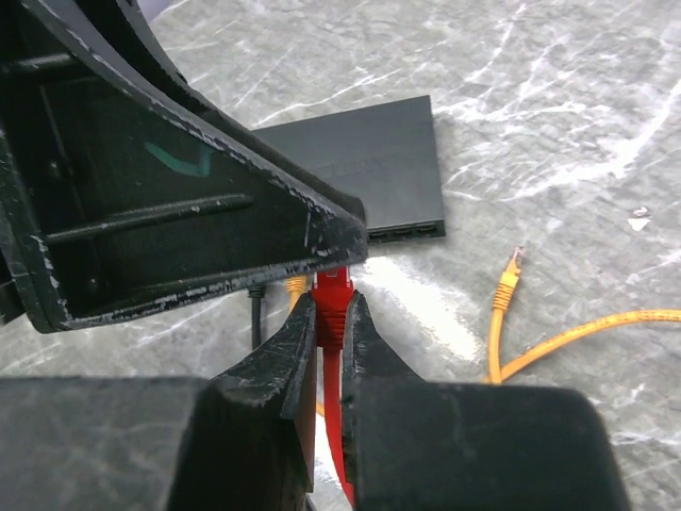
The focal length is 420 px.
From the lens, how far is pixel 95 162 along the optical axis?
0.104 m

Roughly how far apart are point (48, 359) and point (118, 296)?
0.294 m

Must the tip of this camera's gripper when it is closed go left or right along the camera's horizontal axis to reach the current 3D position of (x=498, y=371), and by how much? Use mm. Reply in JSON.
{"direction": "right", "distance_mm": 89}

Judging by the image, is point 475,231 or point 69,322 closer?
point 69,322

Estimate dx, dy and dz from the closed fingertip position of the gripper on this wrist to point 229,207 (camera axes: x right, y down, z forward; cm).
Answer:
(-2.6, -3.0, -4.0)

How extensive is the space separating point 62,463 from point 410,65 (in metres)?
0.361

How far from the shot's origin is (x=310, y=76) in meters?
0.367

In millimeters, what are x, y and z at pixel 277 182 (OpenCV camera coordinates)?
(-19, -18, 109)

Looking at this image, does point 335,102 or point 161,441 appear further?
point 335,102

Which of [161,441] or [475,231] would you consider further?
[475,231]

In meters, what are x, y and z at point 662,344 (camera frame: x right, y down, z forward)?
(0.171, 0.050, 0.226)

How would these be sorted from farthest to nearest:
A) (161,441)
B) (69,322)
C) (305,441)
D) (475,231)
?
(475,231) → (69,322) → (305,441) → (161,441)

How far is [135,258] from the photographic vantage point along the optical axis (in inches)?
4.43

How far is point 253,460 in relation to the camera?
0.053m

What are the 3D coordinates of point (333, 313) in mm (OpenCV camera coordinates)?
(-5, 19, 134)

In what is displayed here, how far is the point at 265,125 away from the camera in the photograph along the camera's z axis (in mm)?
361

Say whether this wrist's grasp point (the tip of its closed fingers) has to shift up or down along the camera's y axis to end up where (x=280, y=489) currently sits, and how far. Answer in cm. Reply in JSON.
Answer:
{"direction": "down", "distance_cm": 2.0}

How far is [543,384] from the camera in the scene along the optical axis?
0.237 m

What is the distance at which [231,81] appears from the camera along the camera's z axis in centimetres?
39.3

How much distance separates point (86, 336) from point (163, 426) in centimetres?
36.2

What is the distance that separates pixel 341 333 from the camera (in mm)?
131

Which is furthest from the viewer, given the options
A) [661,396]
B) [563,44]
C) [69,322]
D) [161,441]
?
[563,44]

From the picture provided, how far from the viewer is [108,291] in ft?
0.373

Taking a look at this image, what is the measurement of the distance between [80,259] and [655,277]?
10.97 inches

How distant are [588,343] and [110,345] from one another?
0.334 meters

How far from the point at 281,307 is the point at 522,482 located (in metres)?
0.273

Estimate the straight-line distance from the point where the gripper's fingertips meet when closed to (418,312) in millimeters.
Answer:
130
